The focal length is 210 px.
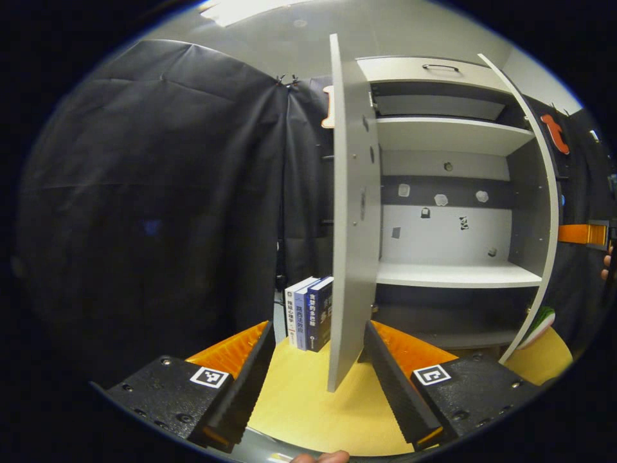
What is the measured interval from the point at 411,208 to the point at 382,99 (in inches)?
17.45

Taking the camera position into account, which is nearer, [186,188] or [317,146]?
[186,188]

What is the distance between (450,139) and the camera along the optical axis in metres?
0.457

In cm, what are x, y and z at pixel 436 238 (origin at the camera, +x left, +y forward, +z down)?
(-44.4, 61.5, 2.8)

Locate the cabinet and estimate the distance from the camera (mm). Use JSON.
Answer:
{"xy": [453, 274], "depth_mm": 437}

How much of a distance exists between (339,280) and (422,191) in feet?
1.888

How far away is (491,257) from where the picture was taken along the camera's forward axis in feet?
1.693

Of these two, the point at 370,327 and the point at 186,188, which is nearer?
the point at 370,327

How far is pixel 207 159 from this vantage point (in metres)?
0.561

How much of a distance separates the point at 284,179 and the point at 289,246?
32.7 centimetres

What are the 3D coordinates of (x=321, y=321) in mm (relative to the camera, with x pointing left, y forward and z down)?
(-37, 560, 304)

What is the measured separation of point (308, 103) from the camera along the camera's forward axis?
33.22 inches

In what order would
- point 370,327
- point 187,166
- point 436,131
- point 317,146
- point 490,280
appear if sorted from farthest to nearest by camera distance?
point 317,146 > point 187,166 > point 436,131 > point 490,280 > point 370,327

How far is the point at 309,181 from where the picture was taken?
853 mm

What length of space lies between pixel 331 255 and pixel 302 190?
0.331 m

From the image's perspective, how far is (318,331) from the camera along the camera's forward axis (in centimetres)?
54.8

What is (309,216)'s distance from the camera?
0.852 m

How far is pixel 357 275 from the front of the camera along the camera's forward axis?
27.8 centimetres
